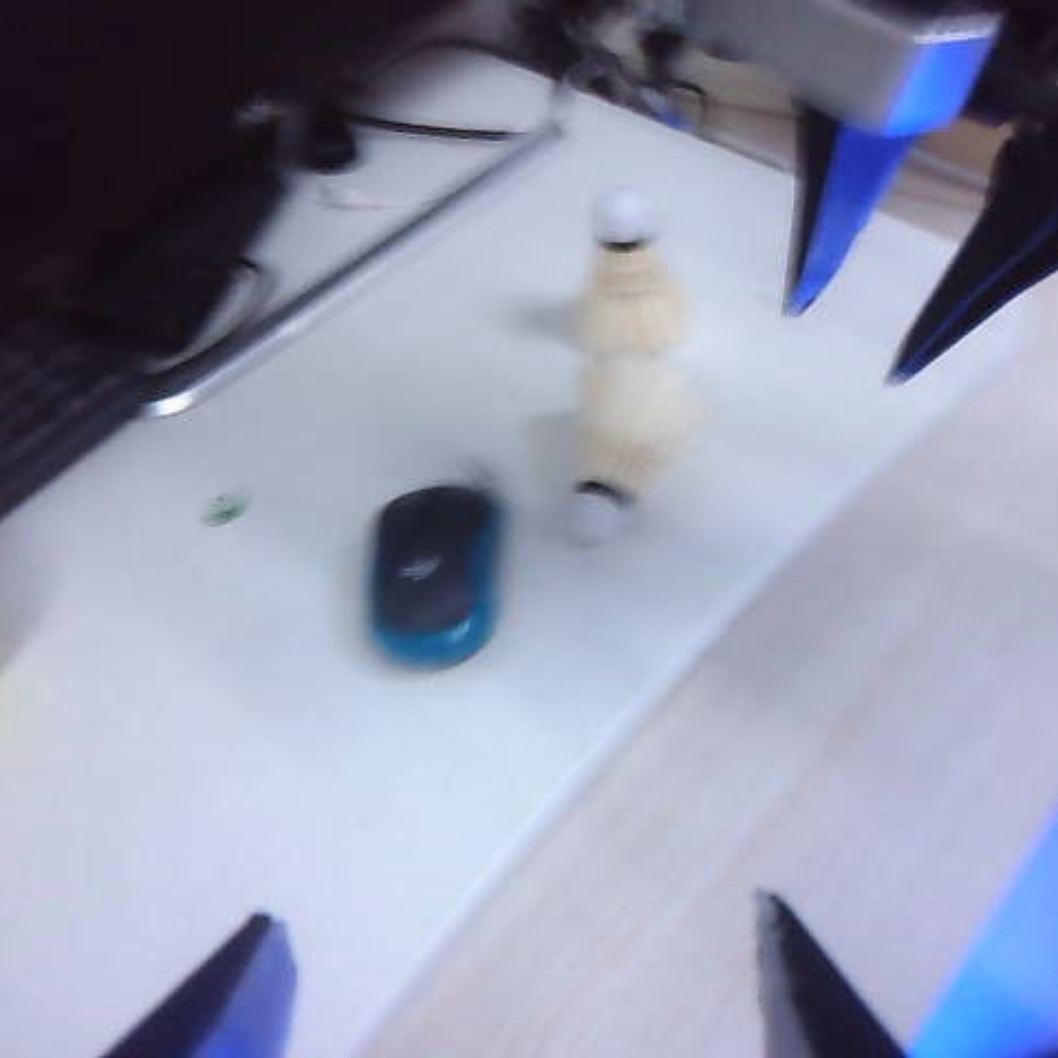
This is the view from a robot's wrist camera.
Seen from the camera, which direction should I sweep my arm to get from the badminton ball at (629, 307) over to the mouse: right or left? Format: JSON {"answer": "left"}
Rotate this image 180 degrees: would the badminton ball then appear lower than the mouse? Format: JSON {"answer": "yes"}
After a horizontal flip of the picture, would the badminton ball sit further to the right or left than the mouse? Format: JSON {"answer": "left"}
